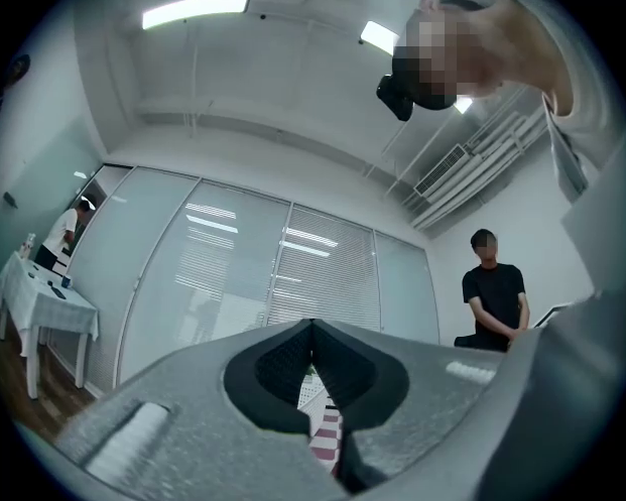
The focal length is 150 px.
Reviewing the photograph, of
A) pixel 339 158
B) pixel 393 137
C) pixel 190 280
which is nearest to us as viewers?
pixel 190 280

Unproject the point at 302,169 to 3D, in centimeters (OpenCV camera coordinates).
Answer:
(-14.9, -116.4, 202.8)

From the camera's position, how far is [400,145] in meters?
1.880

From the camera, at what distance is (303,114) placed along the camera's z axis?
5.537 feet

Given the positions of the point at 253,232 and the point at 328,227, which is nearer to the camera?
the point at 253,232

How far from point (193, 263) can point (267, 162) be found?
62.34 inches

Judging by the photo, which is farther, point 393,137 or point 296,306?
point 393,137

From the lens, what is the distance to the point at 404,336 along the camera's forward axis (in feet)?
4.522

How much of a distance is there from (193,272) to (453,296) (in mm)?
3152

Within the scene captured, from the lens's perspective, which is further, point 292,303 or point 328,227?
point 328,227

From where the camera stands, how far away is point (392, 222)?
7.144ft

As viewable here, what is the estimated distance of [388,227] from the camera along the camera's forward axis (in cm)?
208.3

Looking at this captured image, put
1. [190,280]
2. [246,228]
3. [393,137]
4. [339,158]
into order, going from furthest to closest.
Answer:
[339,158] → [393,137] → [246,228] → [190,280]

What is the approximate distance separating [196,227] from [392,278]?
7.081 feet

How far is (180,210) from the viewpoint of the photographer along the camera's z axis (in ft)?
3.970

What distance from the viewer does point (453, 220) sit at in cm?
206.0

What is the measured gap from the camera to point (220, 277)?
1.116 meters

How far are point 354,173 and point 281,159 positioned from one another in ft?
4.169

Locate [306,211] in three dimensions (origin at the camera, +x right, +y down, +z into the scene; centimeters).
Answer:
(-7.1, -45.4, 171.5)

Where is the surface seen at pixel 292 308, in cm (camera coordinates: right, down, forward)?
(-16.6, 48.0, 119.9)

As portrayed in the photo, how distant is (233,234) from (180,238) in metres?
0.488

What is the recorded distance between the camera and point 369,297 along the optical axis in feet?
4.801

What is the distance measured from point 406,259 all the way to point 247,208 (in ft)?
6.926
